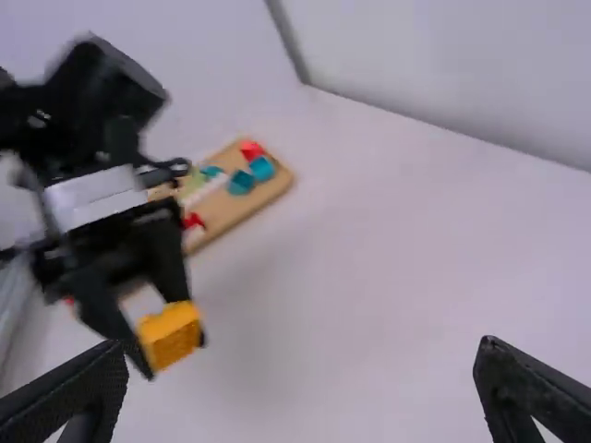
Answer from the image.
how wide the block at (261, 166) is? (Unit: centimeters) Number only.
3.7
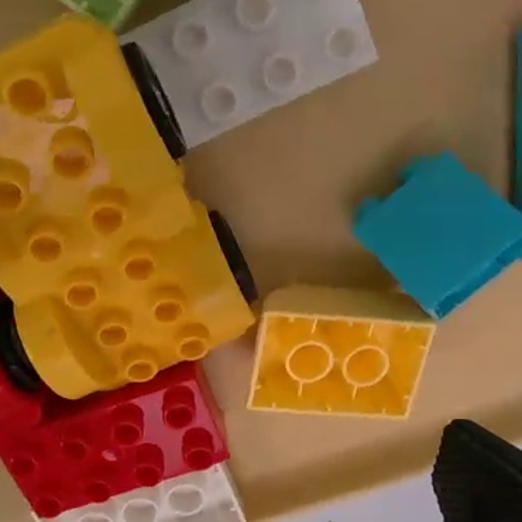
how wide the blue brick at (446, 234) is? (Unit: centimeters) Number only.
3.2
